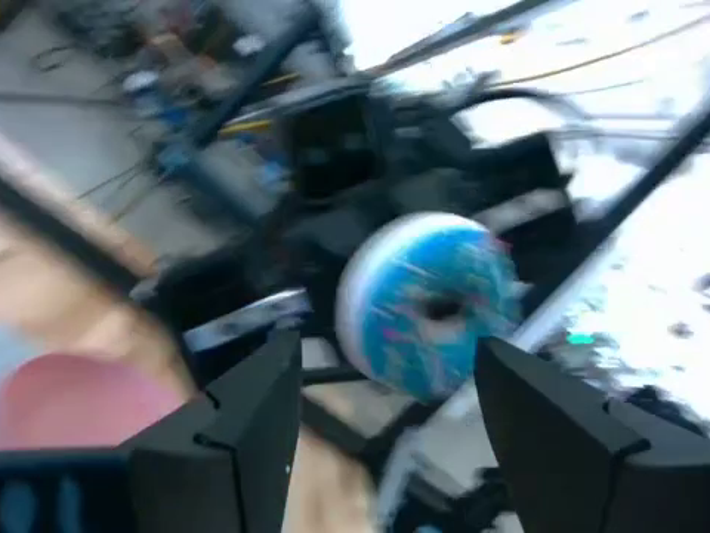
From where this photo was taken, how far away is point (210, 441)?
6.0cm.

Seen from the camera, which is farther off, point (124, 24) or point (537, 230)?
Point (124, 24).

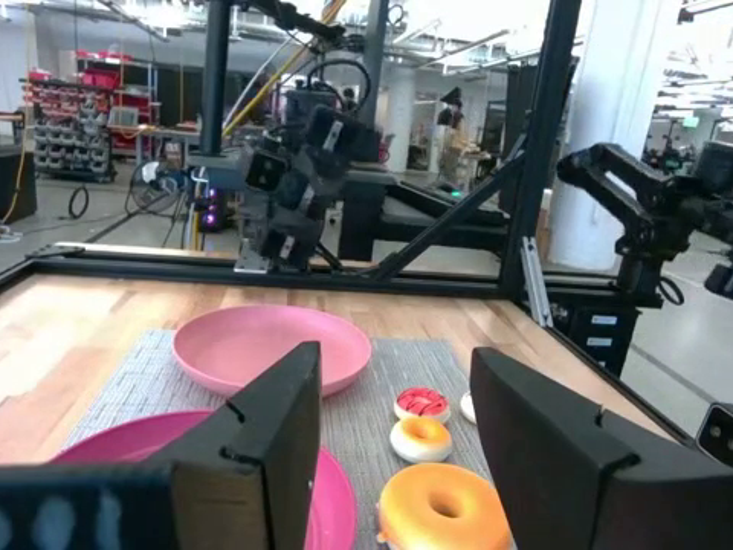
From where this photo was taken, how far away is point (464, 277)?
80.4cm.

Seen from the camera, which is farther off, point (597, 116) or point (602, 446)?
Point (597, 116).

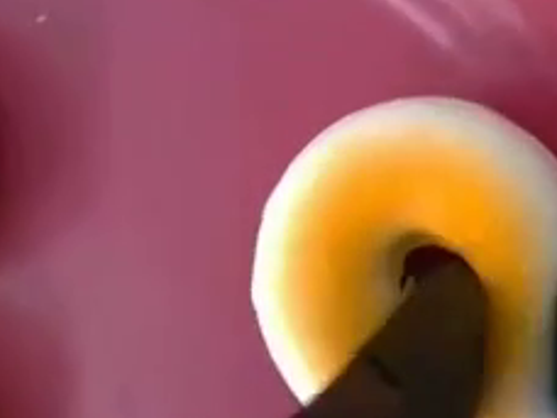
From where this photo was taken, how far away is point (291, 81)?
13.3cm.

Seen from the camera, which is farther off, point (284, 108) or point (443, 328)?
Point (284, 108).

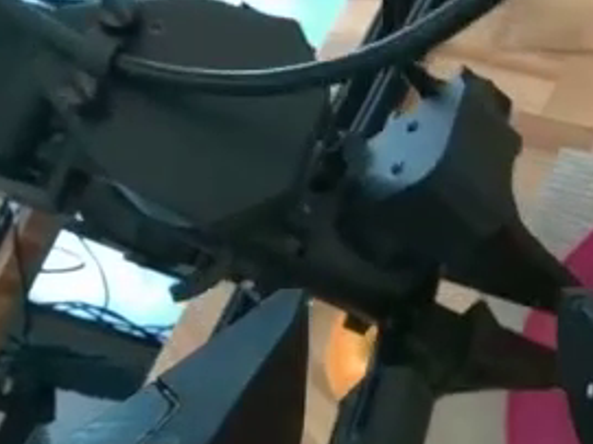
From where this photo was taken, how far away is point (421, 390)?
22.8cm.

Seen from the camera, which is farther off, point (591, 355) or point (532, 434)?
Point (532, 434).

